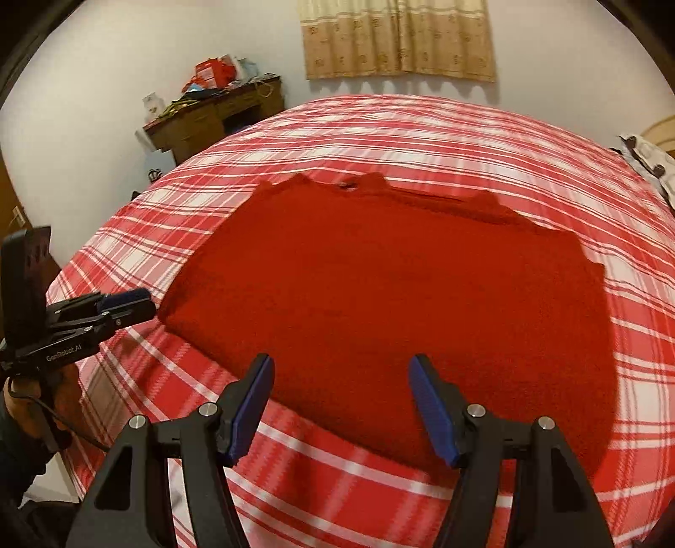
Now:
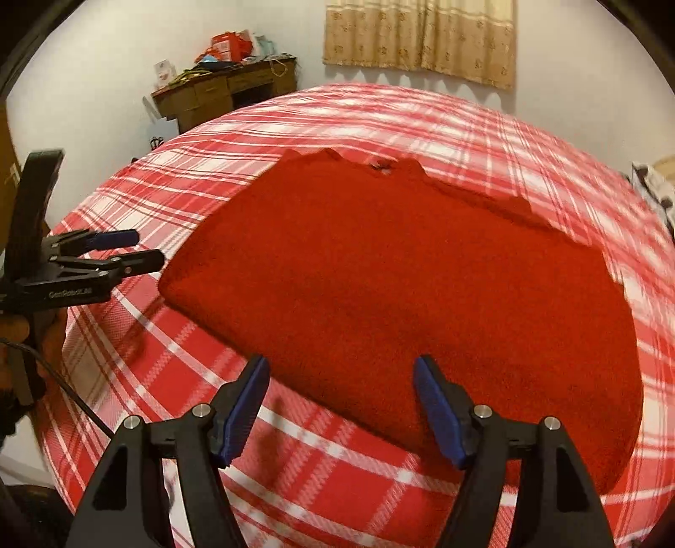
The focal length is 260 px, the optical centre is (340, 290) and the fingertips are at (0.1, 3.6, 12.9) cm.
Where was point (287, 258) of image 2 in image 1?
[271, 283]
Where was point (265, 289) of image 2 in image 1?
[254, 314]
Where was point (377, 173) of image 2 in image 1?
[344, 192]
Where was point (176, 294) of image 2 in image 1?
[175, 322]
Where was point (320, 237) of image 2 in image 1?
[299, 261]
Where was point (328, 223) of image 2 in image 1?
[304, 246]
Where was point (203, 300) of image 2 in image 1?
[200, 326]
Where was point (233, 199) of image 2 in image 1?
[214, 236]
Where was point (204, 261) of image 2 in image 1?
[197, 290]
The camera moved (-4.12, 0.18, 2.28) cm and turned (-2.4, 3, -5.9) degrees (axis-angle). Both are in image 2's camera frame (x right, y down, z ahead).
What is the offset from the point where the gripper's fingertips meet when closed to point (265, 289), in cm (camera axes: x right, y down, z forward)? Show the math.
Match in image 1: (254, 314)
Lens distortion: too large to triangulate
Depth ≈ 16.2 cm
Right of the camera ≈ -4.9 cm
Down from the camera ≈ 0.0 cm
From the fingertips = (right, down, depth) − fingertips = (-4.9, 0.0, 16.2) − (0.1, 3.6, 12.9) = (-5.0, -3.6, 3.3) cm
Would the fingertips close on that exact spot? no
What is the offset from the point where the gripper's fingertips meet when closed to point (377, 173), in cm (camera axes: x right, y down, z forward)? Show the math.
Match in image 1: (344, 192)
Lens distortion: too large to triangulate
Depth ≈ 26.1 cm
Right of the camera ≈ 4.0 cm
Down from the camera ≈ -12.8 cm
From the fingertips = (right, down, depth) − fingertips = (4.0, -12.8, 26.1) − (0.1, 3.6, 12.9) = (3.9, -16.4, 13.2) cm
Would the fingertips close on that exact spot? no
